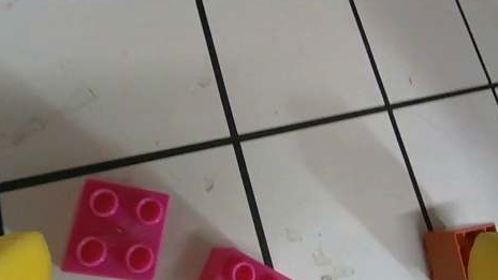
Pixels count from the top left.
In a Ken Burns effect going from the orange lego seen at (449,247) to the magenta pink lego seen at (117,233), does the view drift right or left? left
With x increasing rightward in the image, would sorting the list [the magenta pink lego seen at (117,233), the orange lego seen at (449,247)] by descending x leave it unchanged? no
